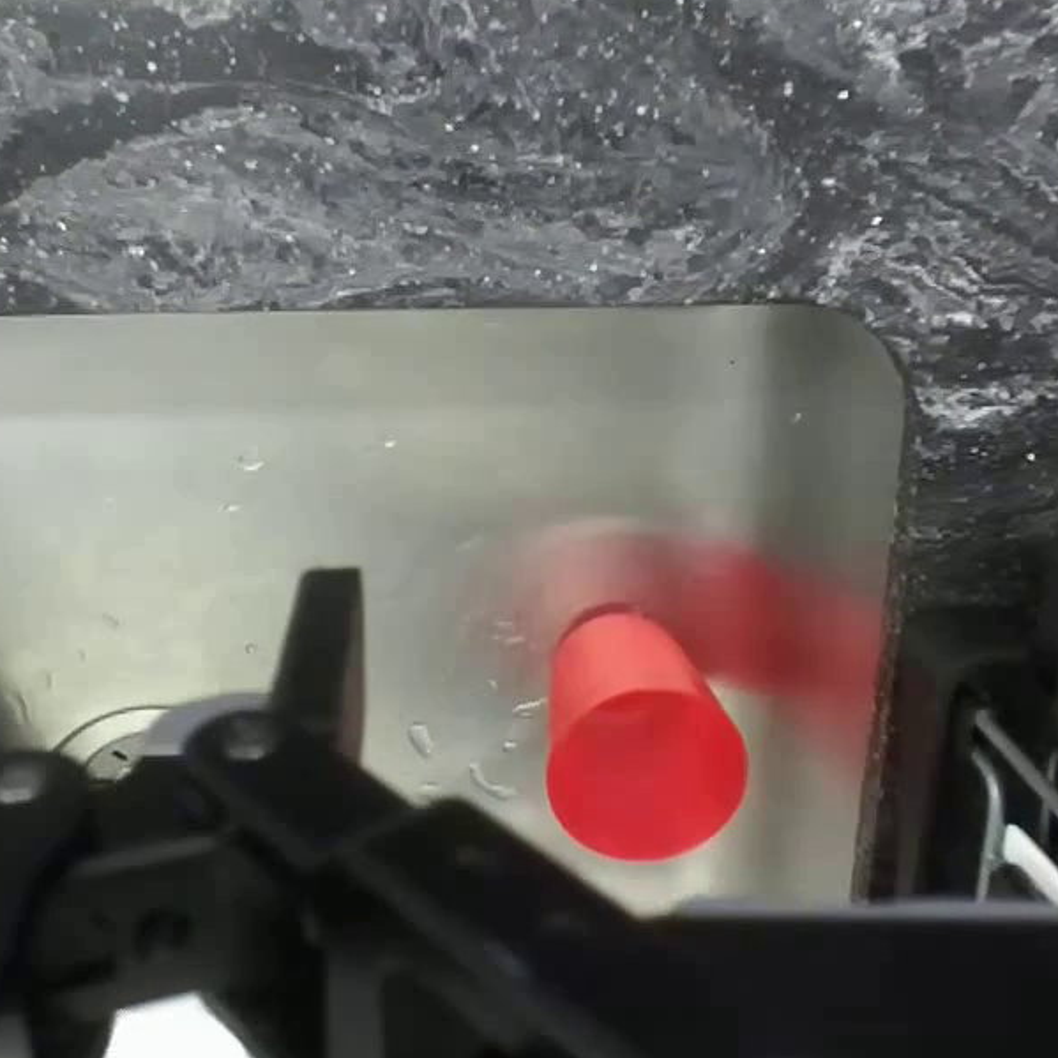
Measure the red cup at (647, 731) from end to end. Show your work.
True size ≈ 10.0 cm
Edges: (647, 615), (647, 862)
Size in the image = 862 - 615 = 247 px
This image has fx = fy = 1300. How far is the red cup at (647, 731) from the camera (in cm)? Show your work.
Distance from the camera = focal length * true size / size in the image = 1300 * 10.0 / 247 = 52.6 cm
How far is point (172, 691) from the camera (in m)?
0.57
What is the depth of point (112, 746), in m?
0.57
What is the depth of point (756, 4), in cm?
33.6
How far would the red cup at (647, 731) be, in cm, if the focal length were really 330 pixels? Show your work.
Distance from the camera = focal length * true size / size in the image = 330 * 10.0 / 247 = 13.4 cm
